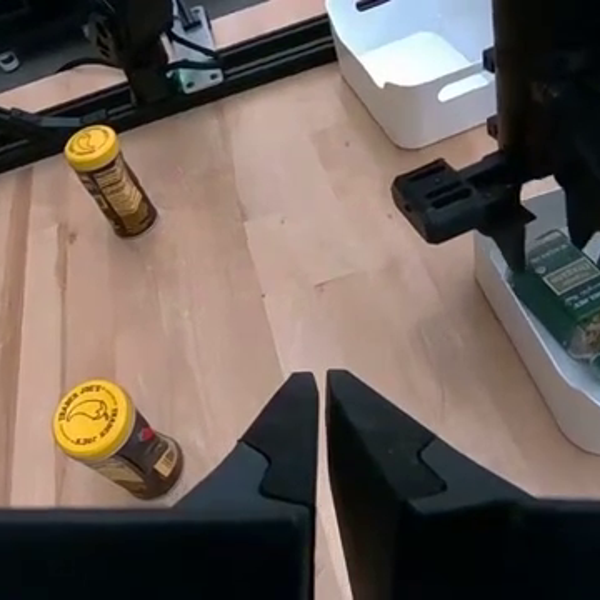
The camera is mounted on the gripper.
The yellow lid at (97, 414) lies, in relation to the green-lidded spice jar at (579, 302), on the left side of it in the image.
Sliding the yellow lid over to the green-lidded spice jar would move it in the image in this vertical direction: up.
